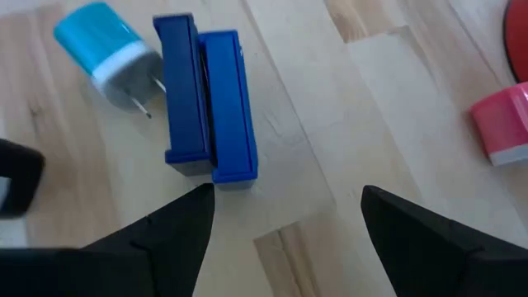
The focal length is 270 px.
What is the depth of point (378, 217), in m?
0.094
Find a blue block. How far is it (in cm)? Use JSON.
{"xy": [233, 135], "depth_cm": 10.3}
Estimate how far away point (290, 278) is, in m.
0.121
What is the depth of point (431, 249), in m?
0.069
